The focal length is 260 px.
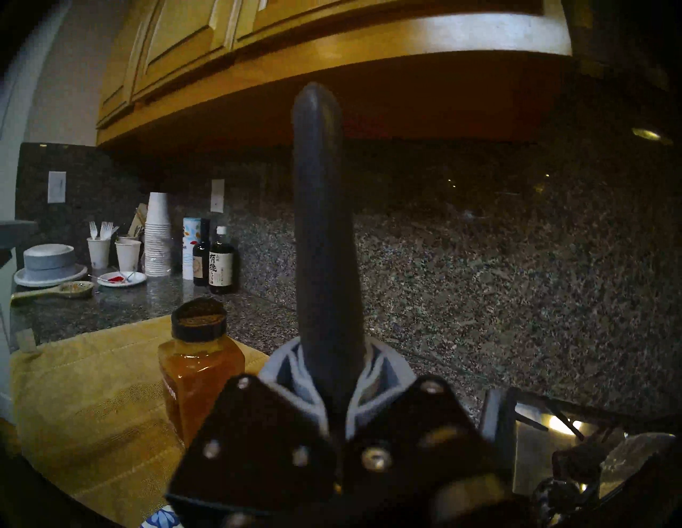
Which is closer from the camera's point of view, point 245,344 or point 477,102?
point 477,102

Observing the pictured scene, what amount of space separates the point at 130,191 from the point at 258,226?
667 millimetres

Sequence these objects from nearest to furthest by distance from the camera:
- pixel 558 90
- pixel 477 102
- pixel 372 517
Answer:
pixel 372 517
pixel 558 90
pixel 477 102

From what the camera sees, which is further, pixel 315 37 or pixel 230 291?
pixel 230 291

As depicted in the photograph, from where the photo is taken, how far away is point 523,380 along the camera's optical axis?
44.7 cm

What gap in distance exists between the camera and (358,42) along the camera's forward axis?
0.264 meters

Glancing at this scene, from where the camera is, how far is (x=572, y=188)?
0.377 metres

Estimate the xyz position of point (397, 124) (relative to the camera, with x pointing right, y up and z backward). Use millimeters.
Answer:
(112, 252, -457)

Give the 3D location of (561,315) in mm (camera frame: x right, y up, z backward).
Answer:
(401, -96, -405)

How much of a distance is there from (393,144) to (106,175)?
1.072m

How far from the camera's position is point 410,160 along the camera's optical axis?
1.703 ft

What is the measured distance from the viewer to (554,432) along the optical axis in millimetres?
310

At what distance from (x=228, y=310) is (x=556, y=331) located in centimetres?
73.8

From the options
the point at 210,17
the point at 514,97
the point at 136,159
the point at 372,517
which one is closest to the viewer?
the point at 372,517

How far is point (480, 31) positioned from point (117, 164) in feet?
4.040

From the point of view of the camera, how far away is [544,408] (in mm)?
359

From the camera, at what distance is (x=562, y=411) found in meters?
0.345

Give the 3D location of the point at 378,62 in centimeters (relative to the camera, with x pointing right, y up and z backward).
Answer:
(4.6, 22.2, -26.4)

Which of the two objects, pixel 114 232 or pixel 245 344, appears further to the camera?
pixel 114 232

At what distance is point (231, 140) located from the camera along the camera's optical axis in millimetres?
700

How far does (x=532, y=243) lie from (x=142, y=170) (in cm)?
133.3

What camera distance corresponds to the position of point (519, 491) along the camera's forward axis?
0.737 ft

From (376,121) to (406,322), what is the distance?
41.2cm
